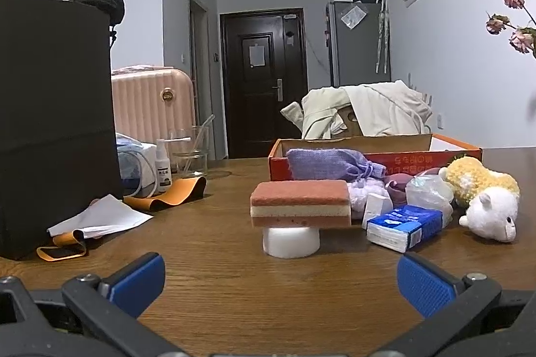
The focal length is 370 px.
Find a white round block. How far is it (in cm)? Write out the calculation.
Position in the image: (290, 241)
Edges: (262, 243), (320, 242)
Size in the image = √((320 - 262)² + (243 - 242)²) = 58 px
True size ≈ 5.8 cm
Distance = focal length · true size / size in the image = 370 · 5.8 / 58 = 37.0 cm
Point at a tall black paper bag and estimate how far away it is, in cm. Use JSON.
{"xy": [34, 127], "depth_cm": 37.7}
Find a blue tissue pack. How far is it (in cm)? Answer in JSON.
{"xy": [402, 226], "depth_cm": 34.5}
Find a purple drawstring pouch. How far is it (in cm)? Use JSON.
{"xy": [326, 165], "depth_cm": 46.4}
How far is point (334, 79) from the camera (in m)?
3.28
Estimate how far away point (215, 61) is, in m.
4.68
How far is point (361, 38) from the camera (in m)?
3.16
